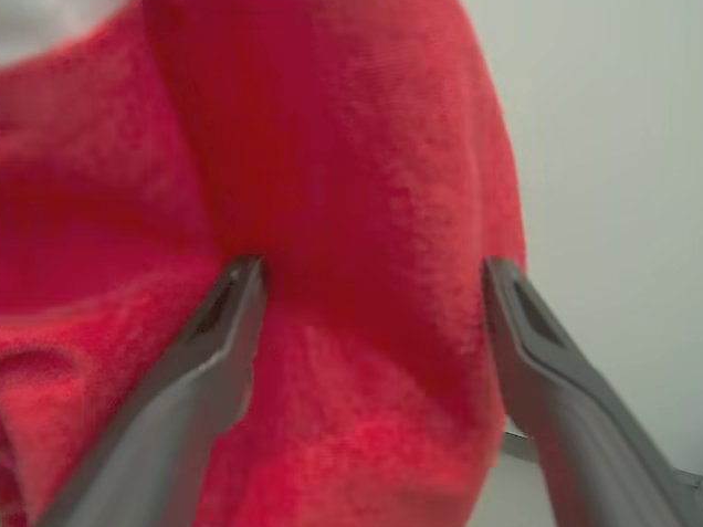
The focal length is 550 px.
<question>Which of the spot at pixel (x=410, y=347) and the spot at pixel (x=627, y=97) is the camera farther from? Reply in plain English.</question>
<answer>Looking at the spot at pixel (x=410, y=347) and the spot at pixel (x=627, y=97), the one further back is the spot at pixel (x=627, y=97).</answer>
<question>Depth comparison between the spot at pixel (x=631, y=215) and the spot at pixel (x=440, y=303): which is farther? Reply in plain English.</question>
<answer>Of the spot at pixel (x=631, y=215) and the spot at pixel (x=440, y=303), the one farther from the camera is the spot at pixel (x=631, y=215).</answer>
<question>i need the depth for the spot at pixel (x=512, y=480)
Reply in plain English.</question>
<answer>The depth of the spot at pixel (x=512, y=480) is 30.4 in.</answer>
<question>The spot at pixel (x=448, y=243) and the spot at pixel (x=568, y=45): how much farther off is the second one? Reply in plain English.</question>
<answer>From the viewpoint, the spot at pixel (x=568, y=45) is farther than the spot at pixel (x=448, y=243) by approximately 16.9 in.</answer>
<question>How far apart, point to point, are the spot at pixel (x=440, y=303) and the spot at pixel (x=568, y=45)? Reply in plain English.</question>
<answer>The Euclidean distance from the spot at pixel (x=440, y=303) to the spot at pixel (x=568, y=45) measures 20.6 in.</answer>
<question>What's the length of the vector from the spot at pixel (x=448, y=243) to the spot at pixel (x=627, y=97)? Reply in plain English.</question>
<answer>Going straight from the spot at pixel (x=448, y=243) to the spot at pixel (x=627, y=97) covers 21.0 in.</answer>
